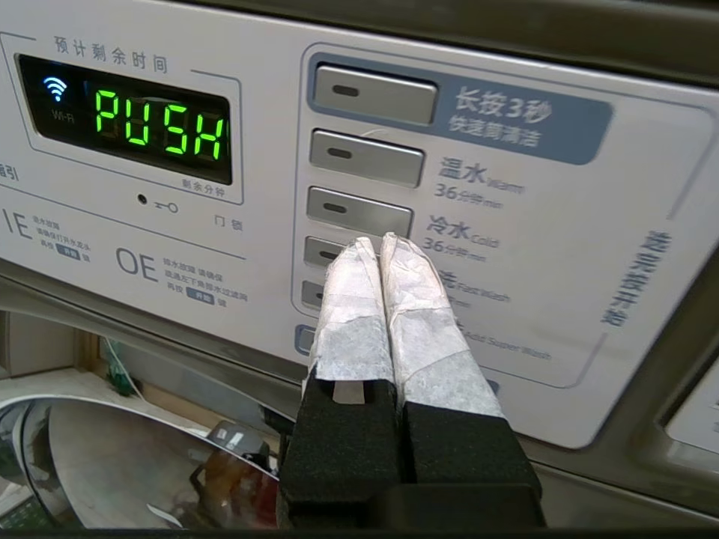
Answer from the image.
Is pixel (672, 434) at less than 0.3 metres from the camera? True or false? True
Is it pixel (669, 75) or pixel (81, 121) that's farther from the camera? Pixel (81, 121)
Tell me how far into the scene pixel (189, 276) sits, measured from the camera. I need it in m. 0.170 metres
If you stretched a string from pixel (130, 97) straight to pixel (423, 63), how long would it be? I need it in m. 0.086 metres
